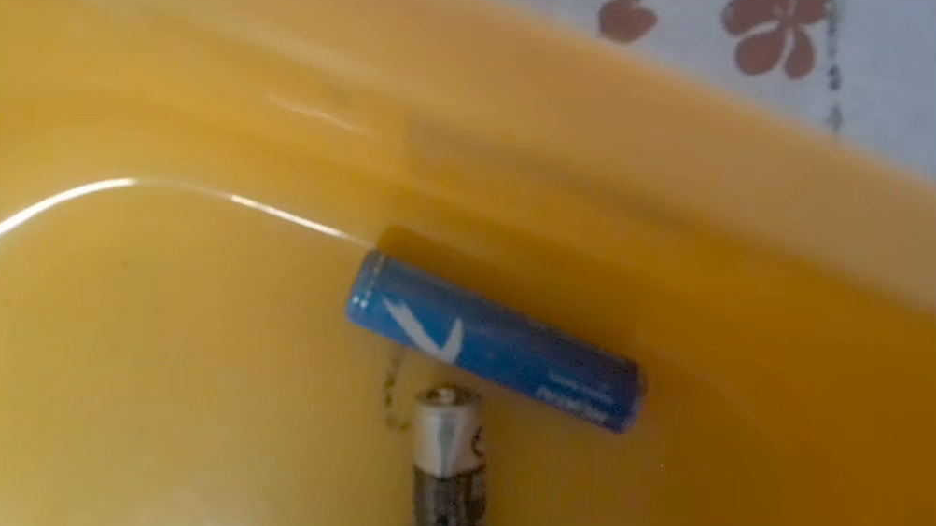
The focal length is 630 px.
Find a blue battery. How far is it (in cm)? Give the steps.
Location: (496, 341)
Edges: (355, 282), (641, 407)
Apparent span = √((641 - 355)² + (407 - 282)²) = 312 px
Real span ≈ 4.4 cm
Distance from the camera = focal length · real span / apparent span = 630 · 4.4 / 312 = 8.9 cm
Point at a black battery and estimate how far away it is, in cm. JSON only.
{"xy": [450, 505], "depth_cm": 8.7}
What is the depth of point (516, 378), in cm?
8.8
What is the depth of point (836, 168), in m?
0.099
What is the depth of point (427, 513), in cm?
8.8
